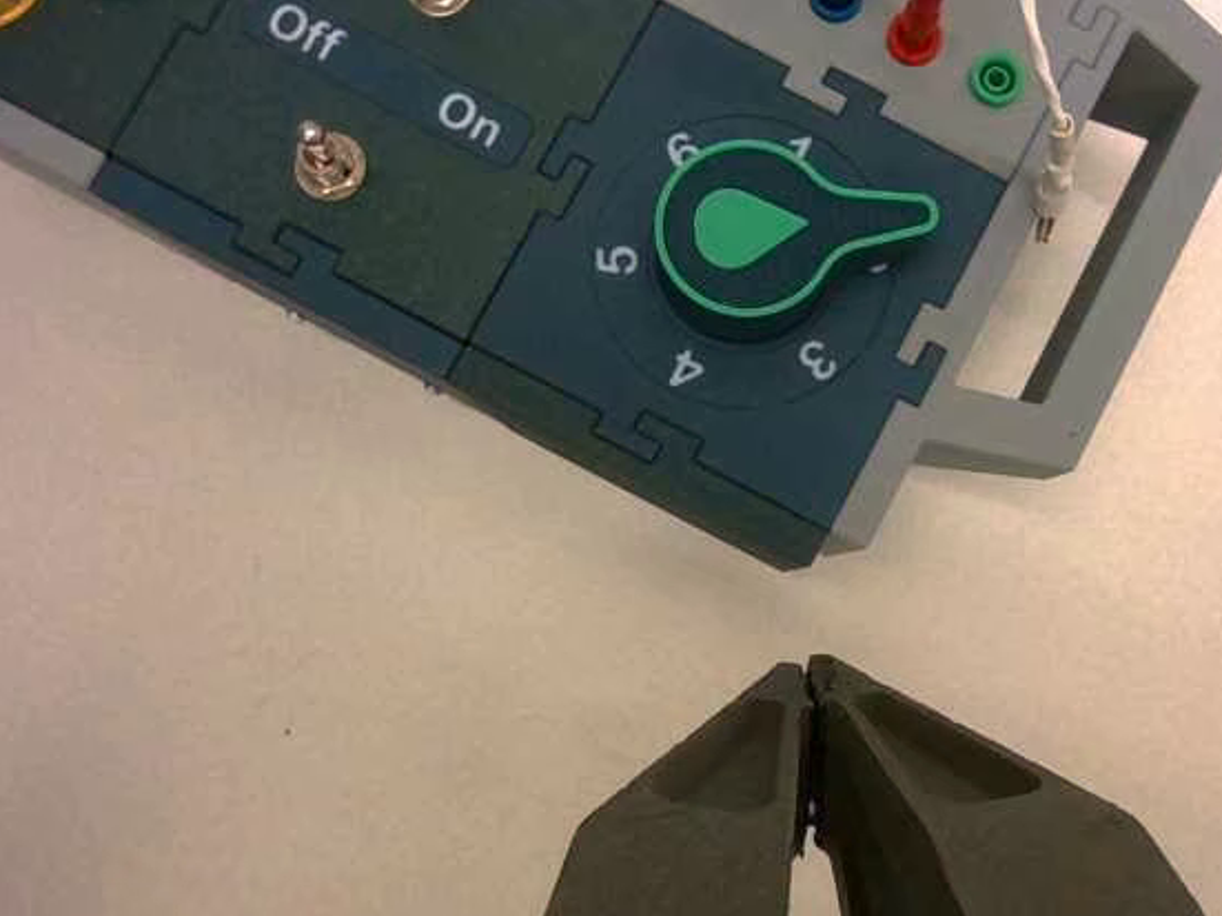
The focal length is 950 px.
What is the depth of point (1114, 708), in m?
0.32
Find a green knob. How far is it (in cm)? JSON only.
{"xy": [764, 238], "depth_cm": 21.2}
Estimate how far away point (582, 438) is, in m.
0.23
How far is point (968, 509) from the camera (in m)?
0.32
